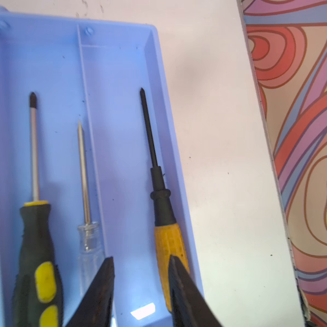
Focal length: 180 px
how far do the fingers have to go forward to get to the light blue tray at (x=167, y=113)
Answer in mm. 81 mm along the approach axis.
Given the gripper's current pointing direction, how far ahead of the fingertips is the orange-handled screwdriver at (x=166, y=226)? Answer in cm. 4 cm or so.
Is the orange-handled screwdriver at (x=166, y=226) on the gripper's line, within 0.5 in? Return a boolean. False
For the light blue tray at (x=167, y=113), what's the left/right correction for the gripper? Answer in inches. 1 in right or so.
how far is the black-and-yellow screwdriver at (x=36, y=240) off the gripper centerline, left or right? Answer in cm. It comes to 6 cm left.
